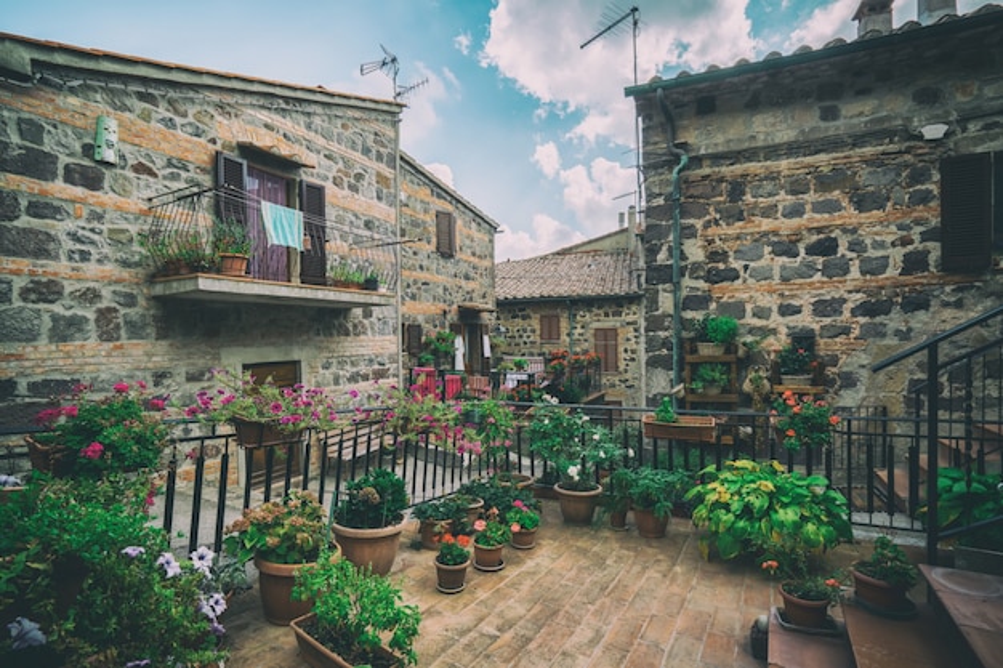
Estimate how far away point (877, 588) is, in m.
2.809
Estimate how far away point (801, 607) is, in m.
2.875
